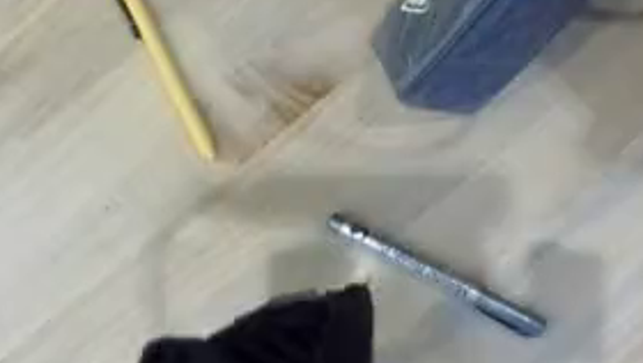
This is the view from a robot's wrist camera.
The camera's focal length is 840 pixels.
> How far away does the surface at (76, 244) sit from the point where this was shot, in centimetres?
Approximately 50 centimetres.
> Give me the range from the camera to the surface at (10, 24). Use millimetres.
Somewhere near 509 millimetres.
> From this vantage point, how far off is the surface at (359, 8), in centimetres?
Roughly 51 centimetres from the viewpoint.
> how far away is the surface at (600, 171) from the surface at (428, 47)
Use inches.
Just about 6 inches.
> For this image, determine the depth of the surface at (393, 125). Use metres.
Its depth is about 0.50 metres.
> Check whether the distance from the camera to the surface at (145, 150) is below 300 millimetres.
no
